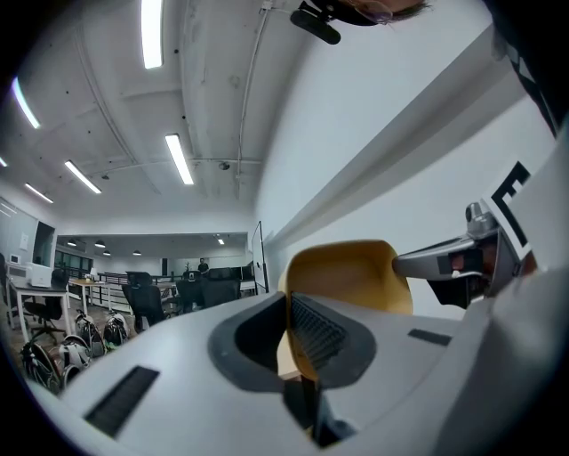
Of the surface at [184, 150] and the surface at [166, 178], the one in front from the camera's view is the surface at [184, 150].
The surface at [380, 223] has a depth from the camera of 594 millimeters.
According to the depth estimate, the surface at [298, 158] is 1088 millimeters from the camera.
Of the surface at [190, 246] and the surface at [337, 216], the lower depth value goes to the surface at [337, 216].
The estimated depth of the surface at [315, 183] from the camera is 857 millimeters.
